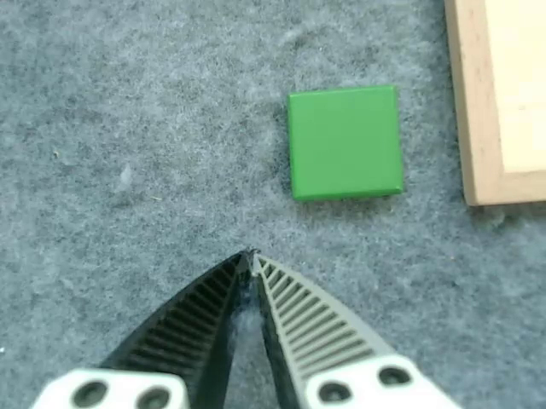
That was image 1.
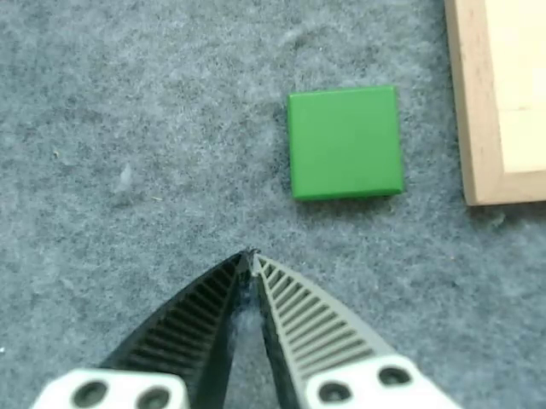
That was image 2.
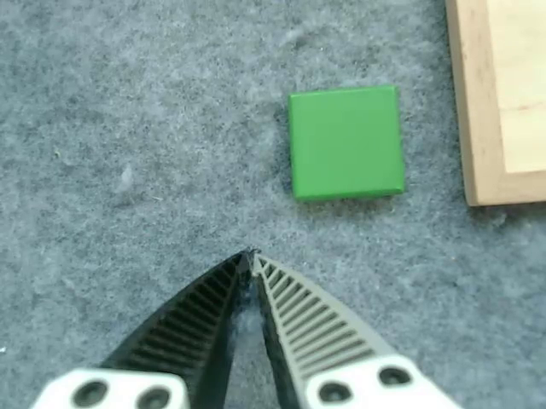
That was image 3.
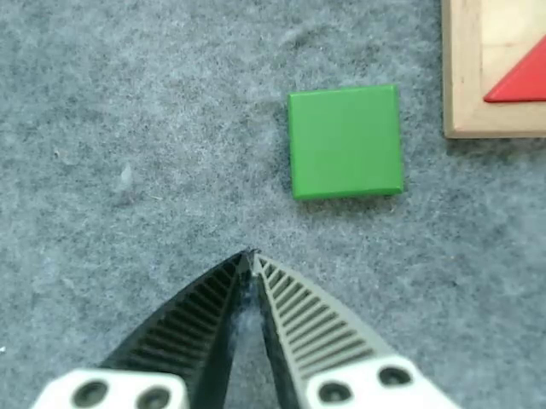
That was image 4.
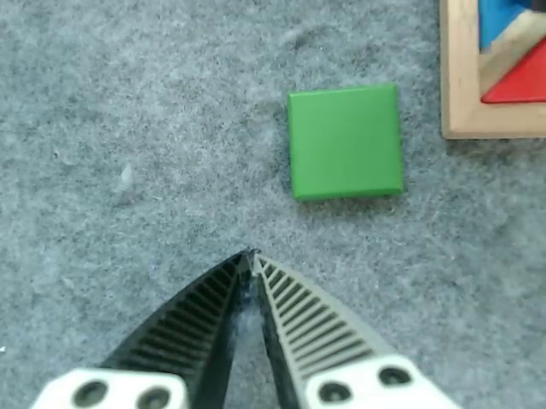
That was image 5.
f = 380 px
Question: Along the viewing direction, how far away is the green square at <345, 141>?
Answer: Around 0.122 meters

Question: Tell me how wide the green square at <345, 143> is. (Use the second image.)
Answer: Around 0.034 meters

